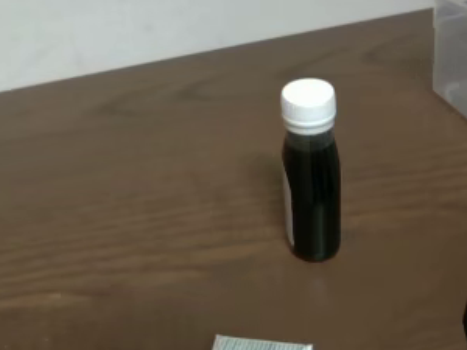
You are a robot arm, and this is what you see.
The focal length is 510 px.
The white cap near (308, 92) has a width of 1 inch.
